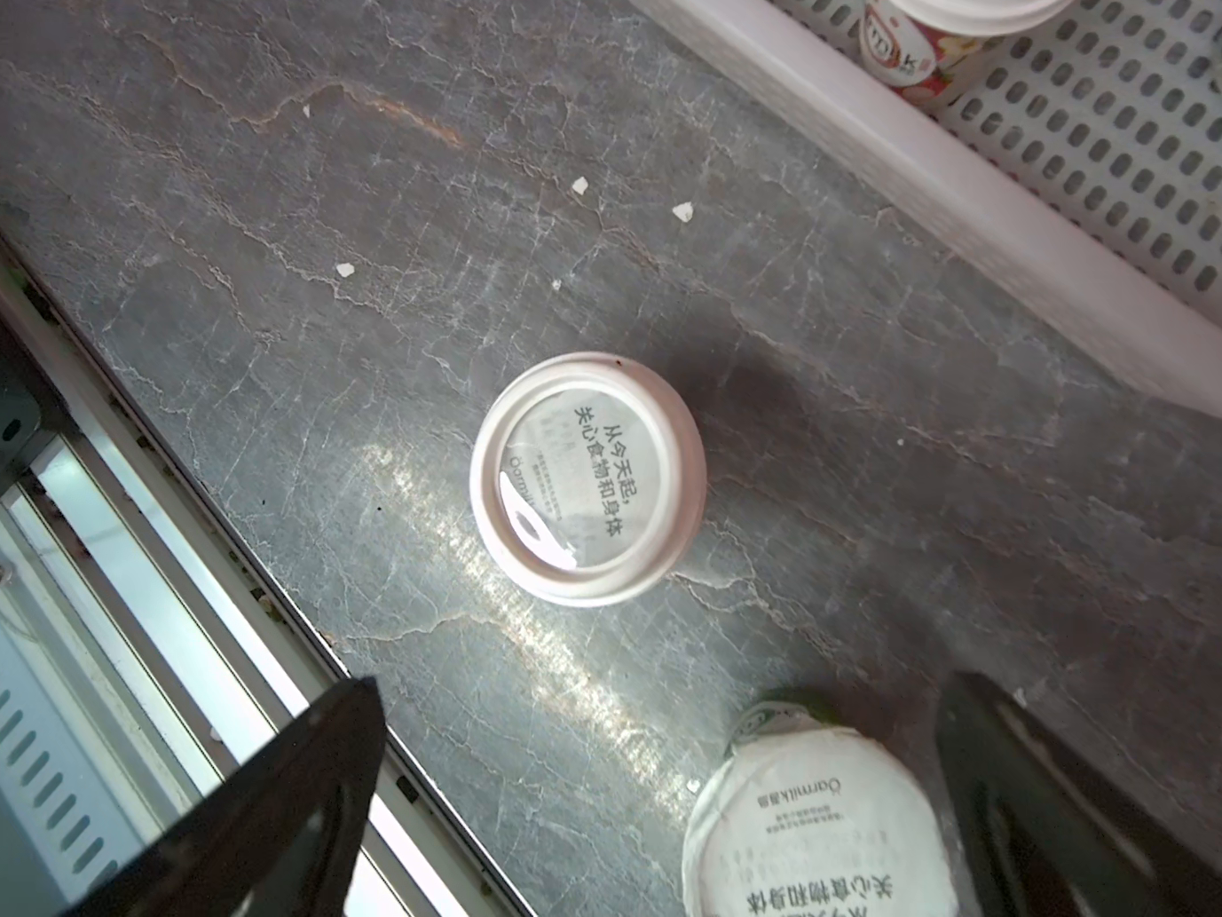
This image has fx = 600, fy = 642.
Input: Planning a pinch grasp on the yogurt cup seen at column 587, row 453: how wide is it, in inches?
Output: 2.7 inches wide.
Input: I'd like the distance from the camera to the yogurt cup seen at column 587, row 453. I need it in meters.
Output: Its depth is about 0.185 meters.
